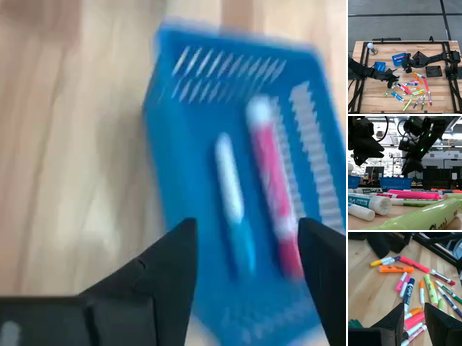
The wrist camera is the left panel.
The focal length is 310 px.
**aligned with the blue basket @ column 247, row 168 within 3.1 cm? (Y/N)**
Y.

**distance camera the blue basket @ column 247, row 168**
The depth is 21.6 cm.

